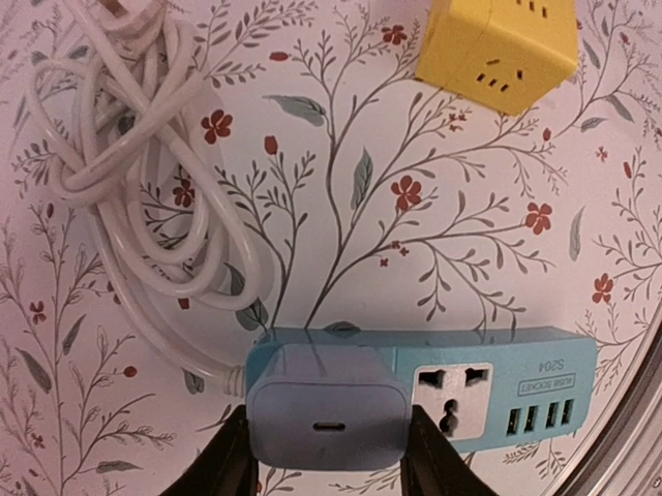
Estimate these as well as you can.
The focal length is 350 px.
Input: How far from the camera would you say the teal power strip at (497, 389) is?
Output: 12.5cm.
Input: Depth to the grey plug at (326, 409), please.
Output: Roughly 8.2cm from the viewpoint.
Input: Could you estimate how far point (170, 238) is from the camera?
Output: The depth is 15.5cm.
Input: Checking: how far is point (108, 295) from my camera right now?
Output: Close to 15.2cm.
